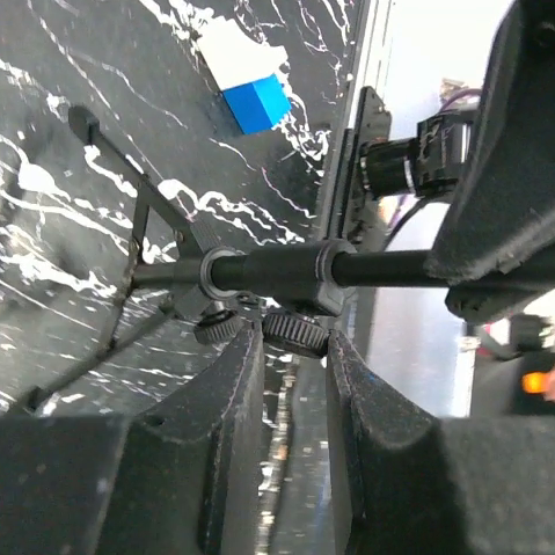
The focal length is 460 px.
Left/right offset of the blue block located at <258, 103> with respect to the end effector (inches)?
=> Probably 1.2in to the left.
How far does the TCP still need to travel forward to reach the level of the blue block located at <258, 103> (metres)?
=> It's 0.245m.
